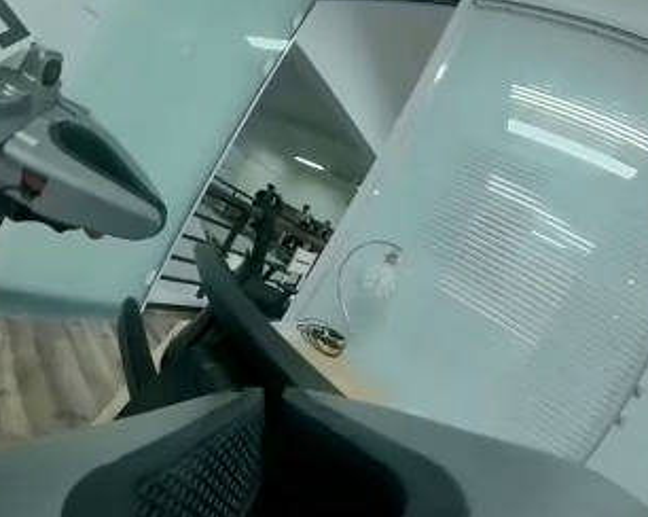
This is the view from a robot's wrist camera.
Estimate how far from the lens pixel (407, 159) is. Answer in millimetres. Somewhere near 1149 millimetres.
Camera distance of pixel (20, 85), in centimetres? It's roughly 11.8 centimetres from the lens.
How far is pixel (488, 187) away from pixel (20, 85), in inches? My estimate is 45.5 inches.
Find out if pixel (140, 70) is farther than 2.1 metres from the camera no
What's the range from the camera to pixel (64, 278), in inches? It's about 50.7 inches away.
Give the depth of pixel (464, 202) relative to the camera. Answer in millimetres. It's roughly 1038 millimetres from the lens.
